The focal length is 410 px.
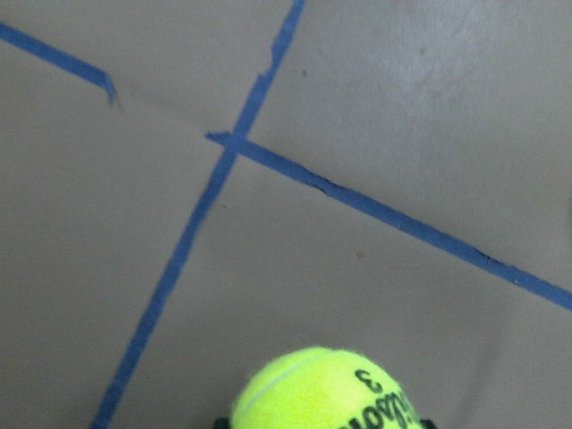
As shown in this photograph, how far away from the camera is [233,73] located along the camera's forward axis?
26.0 centimetres

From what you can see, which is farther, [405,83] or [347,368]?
[405,83]

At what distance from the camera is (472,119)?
0.257 m

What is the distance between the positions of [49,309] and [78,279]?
2.6 centimetres

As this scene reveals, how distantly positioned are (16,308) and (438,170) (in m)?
0.275

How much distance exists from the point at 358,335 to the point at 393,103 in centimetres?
14.5

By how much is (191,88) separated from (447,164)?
166 millimetres

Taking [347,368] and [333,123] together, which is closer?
[347,368]

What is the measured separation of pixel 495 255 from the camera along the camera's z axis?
9.99 inches

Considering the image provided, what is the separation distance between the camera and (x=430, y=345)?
0.826 ft

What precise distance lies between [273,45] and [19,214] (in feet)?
0.629

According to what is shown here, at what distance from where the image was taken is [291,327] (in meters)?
0.253

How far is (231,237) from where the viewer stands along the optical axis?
0.839ft

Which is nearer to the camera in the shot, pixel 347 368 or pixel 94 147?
pixel 347 368

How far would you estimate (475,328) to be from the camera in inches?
9.91

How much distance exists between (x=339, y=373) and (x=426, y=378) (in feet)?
0.375

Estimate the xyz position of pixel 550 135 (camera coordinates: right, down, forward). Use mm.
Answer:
(164, -48, 256)

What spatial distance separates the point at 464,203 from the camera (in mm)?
255

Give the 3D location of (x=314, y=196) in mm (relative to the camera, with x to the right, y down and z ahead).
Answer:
(17, -11, 256)

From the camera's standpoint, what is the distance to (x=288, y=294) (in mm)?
254

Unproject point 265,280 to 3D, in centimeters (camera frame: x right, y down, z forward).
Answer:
(-1.3, 4.1, 25.4)
